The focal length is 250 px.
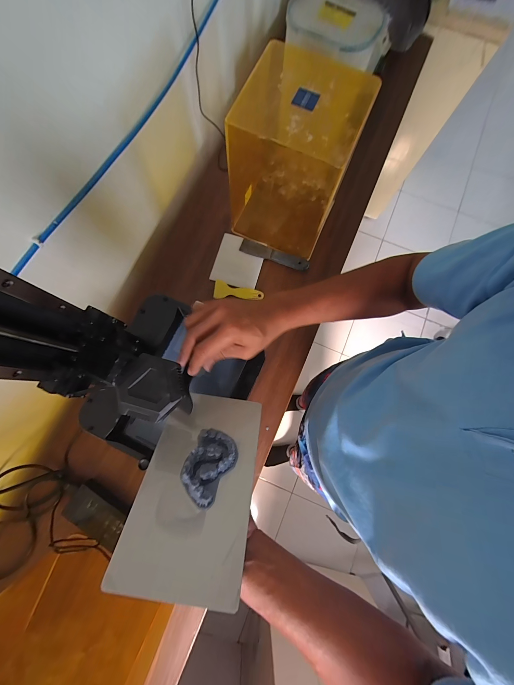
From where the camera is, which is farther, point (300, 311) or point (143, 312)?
point (143, 312)

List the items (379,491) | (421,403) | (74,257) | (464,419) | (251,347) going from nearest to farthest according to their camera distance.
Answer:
(464,419) → (421,403) → (379,491) → (251,347) → (74,257)

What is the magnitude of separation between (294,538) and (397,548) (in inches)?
50.58

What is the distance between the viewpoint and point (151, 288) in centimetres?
68.9

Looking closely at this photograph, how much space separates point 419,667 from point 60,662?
16.80 inches

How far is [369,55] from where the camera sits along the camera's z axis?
501mm

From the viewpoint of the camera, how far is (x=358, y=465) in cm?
32.1

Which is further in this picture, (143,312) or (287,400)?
(287,400)

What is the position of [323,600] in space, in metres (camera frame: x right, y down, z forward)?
(0.076, 0.296, 0.291)

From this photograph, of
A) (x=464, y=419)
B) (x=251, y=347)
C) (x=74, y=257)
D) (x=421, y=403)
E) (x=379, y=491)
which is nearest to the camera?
(x=464, y=419)

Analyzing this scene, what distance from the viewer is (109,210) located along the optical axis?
1.747 ft

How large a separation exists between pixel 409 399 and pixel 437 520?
109 mm

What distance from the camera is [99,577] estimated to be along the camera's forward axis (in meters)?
0.451

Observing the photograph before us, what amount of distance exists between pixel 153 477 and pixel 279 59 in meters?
0.712

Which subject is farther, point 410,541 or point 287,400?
point 287,400

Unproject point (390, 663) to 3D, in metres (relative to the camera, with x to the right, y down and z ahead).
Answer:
(0.136, 0.327, 0.259)

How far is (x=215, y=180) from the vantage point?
721 mm

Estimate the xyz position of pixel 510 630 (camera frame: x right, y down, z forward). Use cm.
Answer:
(14.3, 16.3, 14.3)

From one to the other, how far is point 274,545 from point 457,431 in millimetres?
264

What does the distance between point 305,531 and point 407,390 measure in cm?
132.0

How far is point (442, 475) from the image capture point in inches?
8.12

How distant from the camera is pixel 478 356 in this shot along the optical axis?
222 millimetres

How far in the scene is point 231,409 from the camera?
0.401 metres
